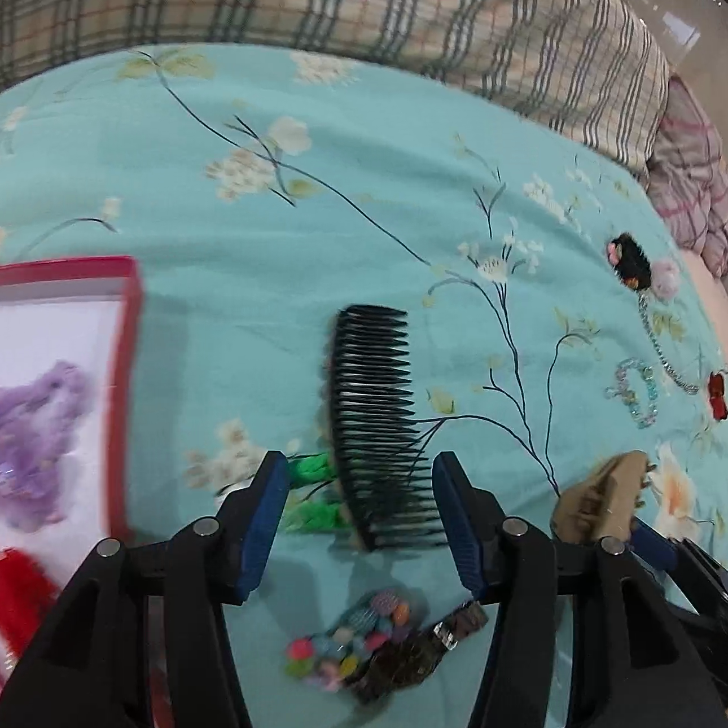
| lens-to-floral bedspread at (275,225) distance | 18.8 cm |
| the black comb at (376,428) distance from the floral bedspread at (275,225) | 12.8 cm |
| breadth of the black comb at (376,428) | 4.7 cm |
